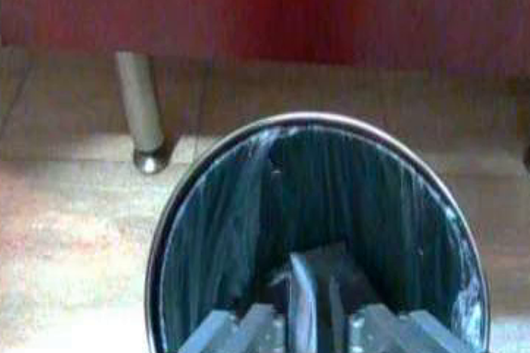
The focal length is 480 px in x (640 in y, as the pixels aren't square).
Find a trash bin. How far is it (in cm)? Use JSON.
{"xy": [300, 182], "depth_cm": 40.8}
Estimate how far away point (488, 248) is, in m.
0.653
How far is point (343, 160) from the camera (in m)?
0.396
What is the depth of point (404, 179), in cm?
37.5
